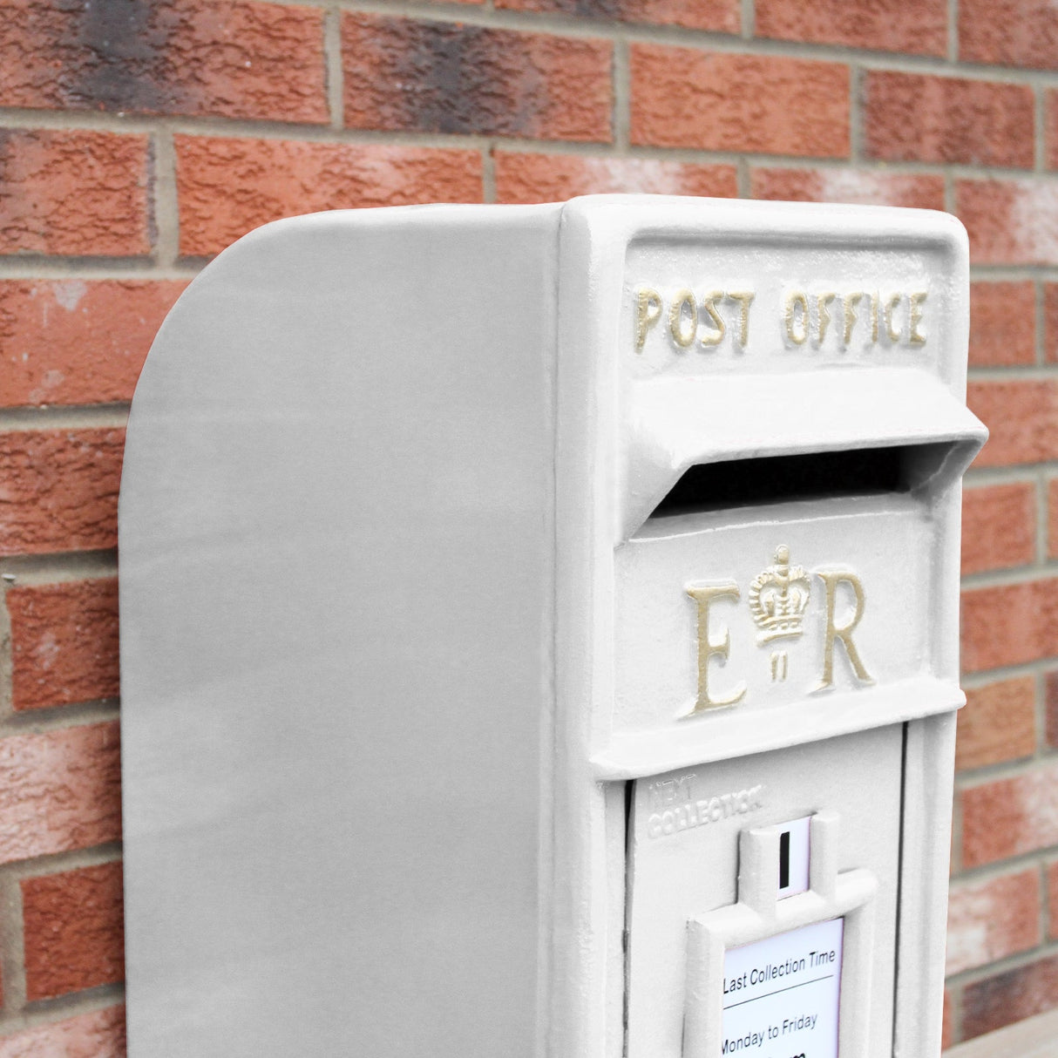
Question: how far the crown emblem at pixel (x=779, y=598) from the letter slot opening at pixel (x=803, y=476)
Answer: 11.9 centimeters

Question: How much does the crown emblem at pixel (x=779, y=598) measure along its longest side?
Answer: 4.2 centimeters

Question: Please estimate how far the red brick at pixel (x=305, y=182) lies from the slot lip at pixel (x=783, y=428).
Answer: 40.7 centimeters

